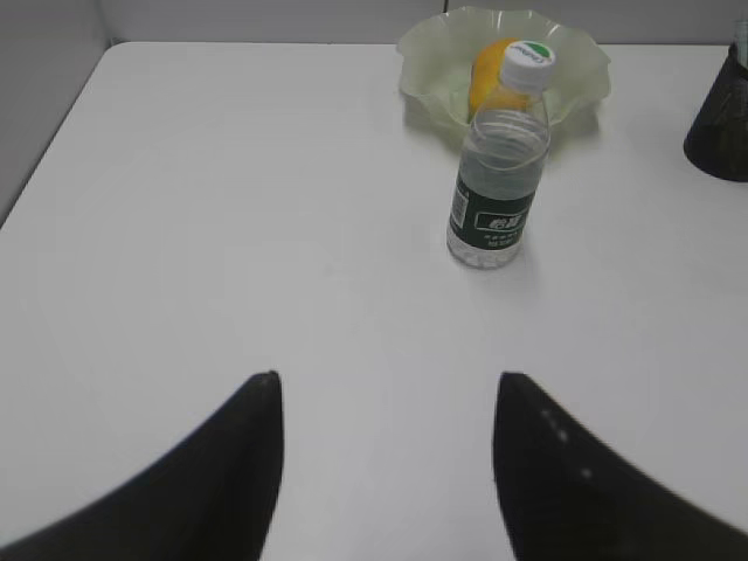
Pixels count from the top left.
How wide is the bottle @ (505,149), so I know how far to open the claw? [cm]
5.4 cm.
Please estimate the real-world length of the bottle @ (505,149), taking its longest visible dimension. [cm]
16.7 cm.
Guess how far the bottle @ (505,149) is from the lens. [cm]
37.2 cm.
